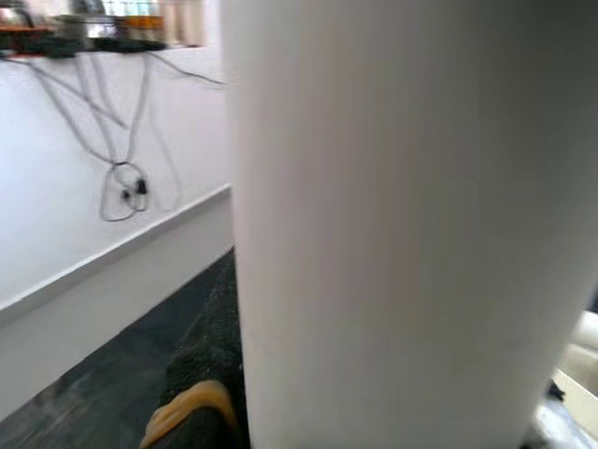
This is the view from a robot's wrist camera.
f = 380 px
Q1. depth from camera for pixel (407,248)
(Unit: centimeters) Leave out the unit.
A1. 5.1

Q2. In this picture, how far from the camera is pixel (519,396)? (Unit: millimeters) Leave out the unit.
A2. 62

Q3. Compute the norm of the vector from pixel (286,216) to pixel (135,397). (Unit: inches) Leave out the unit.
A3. 13.6

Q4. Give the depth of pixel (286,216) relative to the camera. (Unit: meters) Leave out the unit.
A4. 0.054

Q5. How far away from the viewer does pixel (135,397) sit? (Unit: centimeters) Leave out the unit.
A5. 32.6

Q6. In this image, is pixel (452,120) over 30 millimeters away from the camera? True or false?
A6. True

